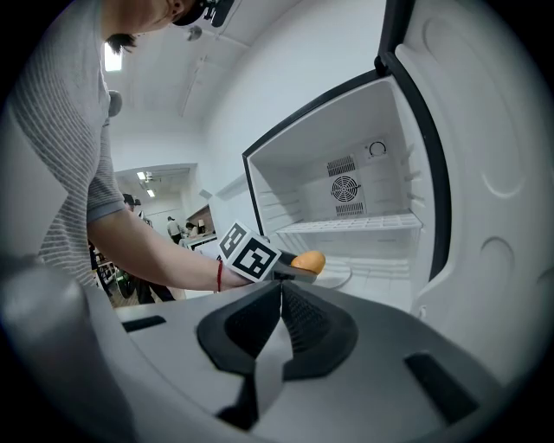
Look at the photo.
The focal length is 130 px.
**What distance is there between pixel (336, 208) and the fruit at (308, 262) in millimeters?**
235

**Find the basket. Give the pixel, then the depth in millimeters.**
Not visible

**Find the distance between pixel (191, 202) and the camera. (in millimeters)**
3282

